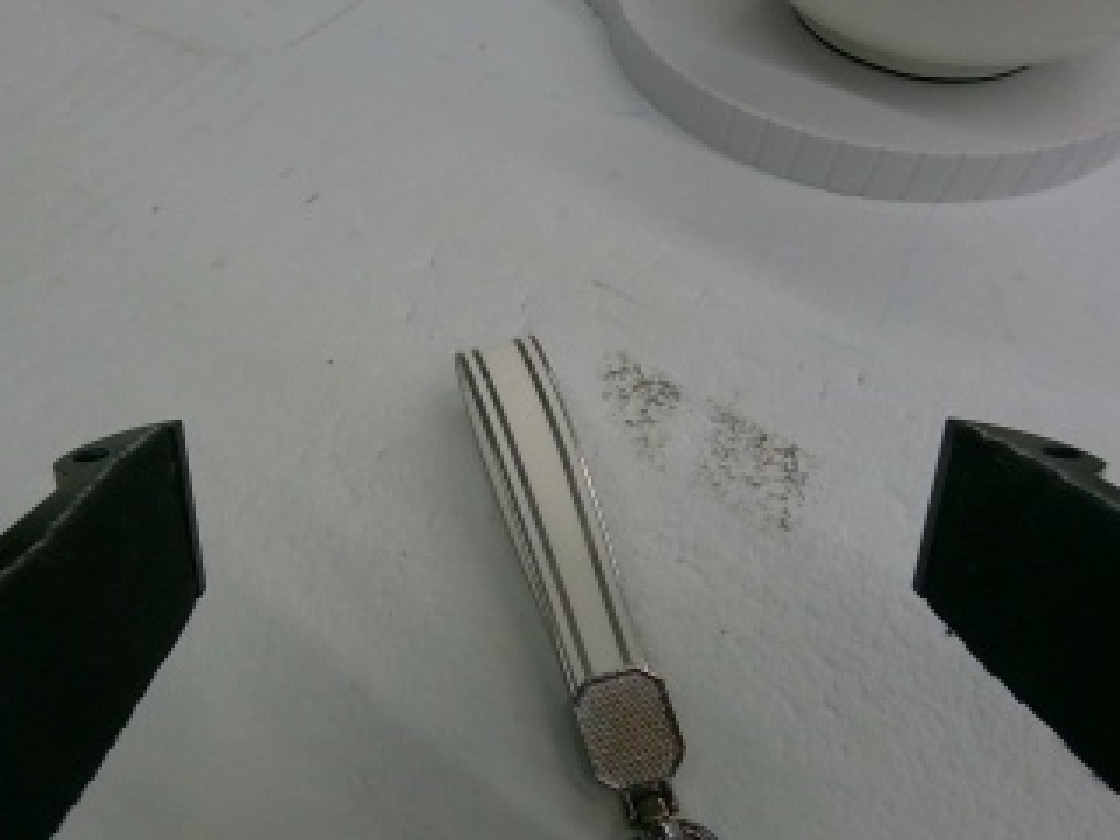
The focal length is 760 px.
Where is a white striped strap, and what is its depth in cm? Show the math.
Pixel: (540, 488)
Opposite edges: (539, 612), (611, 586)
Apparent size = √((611 − 539)² + (612 − 586)²) = 77 px
Actual size ≈ 1.4 cm
Depth = focal length × actual size / apparent size = 760 × 1.4 / 77 = 13.8 cm
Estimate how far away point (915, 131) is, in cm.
20.1
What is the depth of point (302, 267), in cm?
19.7
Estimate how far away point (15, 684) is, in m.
0.062
